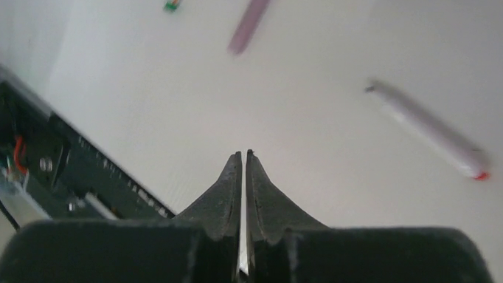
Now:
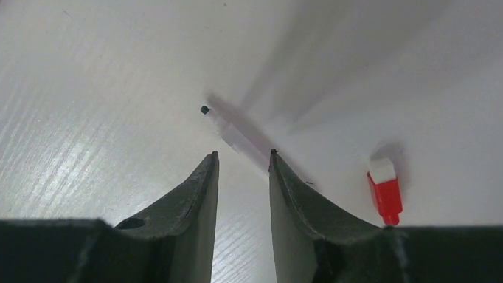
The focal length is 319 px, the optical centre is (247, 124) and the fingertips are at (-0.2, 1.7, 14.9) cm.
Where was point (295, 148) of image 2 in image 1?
[453, 113]
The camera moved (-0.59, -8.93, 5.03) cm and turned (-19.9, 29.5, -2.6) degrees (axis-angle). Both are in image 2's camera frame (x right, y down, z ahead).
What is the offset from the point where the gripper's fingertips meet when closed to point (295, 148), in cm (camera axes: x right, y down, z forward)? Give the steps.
Same point in image 1: (453, 113)
Lens distortion: small
Without the rotation = (453, 113) rotated by (19.9, -29.5, 2.6) degrees = (273, 11)
Disparity in y = 11 − 148 = -137 px
Pixels from centre = 11 − 124 = -113 px
Depth = (focal length × move down − pixels from centre × move ahead) / disparity = (319 × (-8.93) − (-113) × 5.03) / (-137) = (-2848.67 − (-568.39)) / (-137) = -2280.28 / (-137) = 16.6 cm
Right of the camera = (x − centre x) × depth / focal length = (295 − 247) × 16.6 / 319 = 2.5 cm
Down from the camera = (y − centre y) × depth / focal length = (148 − 124) × 16.6 / 319 = 1.2 cm
From the fingertips = (right, down, depth) − fingertips = (2.5, 1.2, 16.6) − (-0.2, 1.7, 14.9) = (2.7, -0.5, 1.7) cm
Between the fingers? maybe
